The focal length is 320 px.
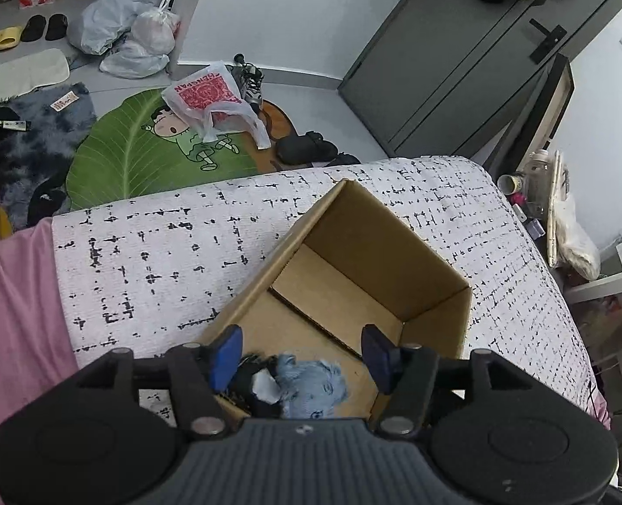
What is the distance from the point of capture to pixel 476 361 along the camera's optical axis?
0.084m

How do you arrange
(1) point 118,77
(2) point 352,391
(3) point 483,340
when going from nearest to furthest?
(2) point 352,391, (3) point 483,340, (1) point 118,77

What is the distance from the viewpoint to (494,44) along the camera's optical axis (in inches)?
36.82

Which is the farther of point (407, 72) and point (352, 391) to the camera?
point (407, 72)

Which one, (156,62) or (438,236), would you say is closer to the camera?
(438,236)

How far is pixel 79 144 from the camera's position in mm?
704

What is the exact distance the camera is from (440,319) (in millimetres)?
272

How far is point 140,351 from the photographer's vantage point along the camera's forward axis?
197mm

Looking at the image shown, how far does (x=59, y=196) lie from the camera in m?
0.600

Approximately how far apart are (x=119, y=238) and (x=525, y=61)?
1.375m

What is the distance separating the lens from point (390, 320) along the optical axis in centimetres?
32.0

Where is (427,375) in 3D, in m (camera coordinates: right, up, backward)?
(0.033, -0.034, -0.082)

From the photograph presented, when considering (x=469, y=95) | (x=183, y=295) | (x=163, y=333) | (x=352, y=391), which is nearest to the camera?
(x=163, y=333)

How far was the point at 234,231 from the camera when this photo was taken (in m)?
0.283

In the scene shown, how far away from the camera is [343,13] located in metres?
1.121

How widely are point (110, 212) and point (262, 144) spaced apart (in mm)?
852

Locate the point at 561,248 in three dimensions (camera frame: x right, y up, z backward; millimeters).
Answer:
(738, 13, -742)

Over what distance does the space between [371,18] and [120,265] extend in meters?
1.548

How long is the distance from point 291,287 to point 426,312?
0.136 meters

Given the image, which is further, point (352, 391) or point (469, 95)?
point (469, 95)

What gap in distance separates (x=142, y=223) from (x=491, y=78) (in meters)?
1.331

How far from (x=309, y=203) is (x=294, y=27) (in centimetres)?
115.6

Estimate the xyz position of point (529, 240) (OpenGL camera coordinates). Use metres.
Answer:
(0.518, 0.029, -0.639)
